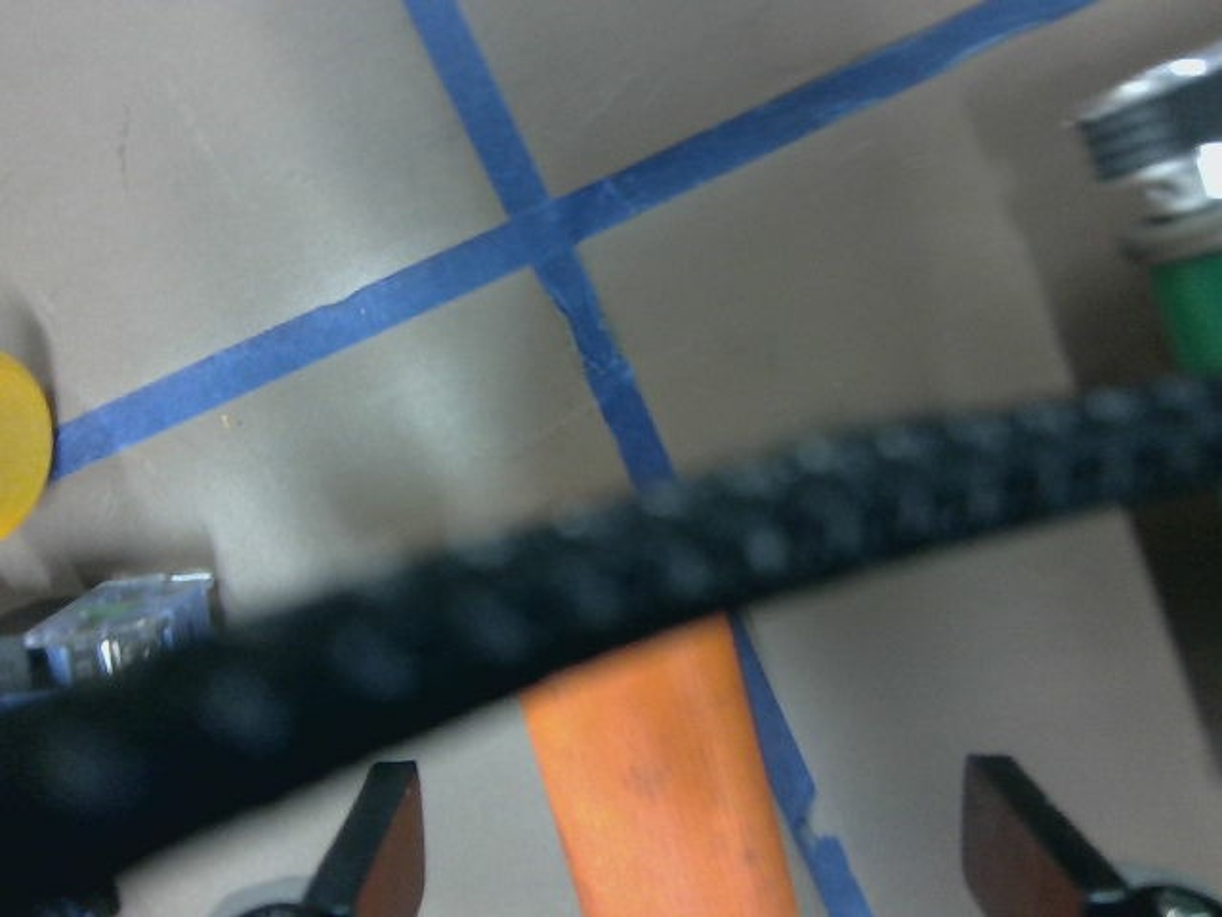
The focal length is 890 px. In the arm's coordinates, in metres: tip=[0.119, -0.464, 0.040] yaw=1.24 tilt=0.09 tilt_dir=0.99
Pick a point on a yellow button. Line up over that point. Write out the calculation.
Yellow button: at (23, 402)
Where the gripper would land: (663, 714)
Error right in the image ≈ -0.129 m
Error up in the image ≈ 0.070 m
Image right, in the arm's axes = (cos(yaw), sin(yaw)) = (cos(1.24), sin(1.24)) = (0.325, 0.946)
Image up, in the arm's axes = (-sin(yaw), cos(yaw)) = (-0.946, 0.325)
Move = error right * image right + error up * image up = -0.129 * (0.325, 0.946) + 0.070 * (-0.946, 0.325) = (-0.108, -0.099) m
Target = tip + move = (0.119, -0.464) + (-0.108, -0.099) = (0.011, -0.563) m
Distance to move = sqrt((-0.108)^2 + (-0.099)^2) = 0.147 m
Lined up before the move (within 0.02 m)? 0.147 >= 0.02, so no
